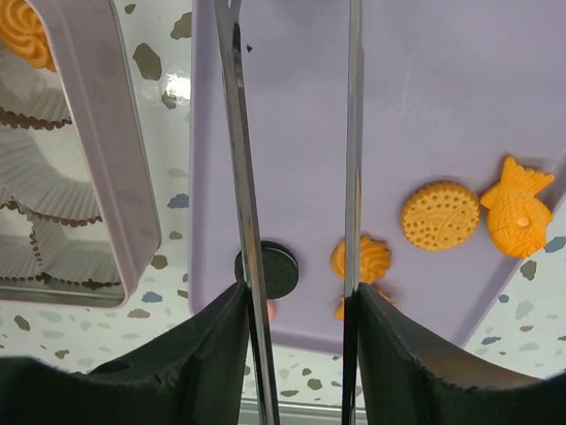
If the left half of the photo were blacked out, could you still see the orange cookie at column 440, row 213?
yes

If the orange cookie at column 440, row 213 were nudged away from the picture's centre line, which way would it travel, right or left?
right

If you slide a sheet of paper up over the printed photo from its bottom edge, which of the orange cookie at column 440, row 213 or the orange swirl at column 19, row 24 gets hidden first?
the orange cookie

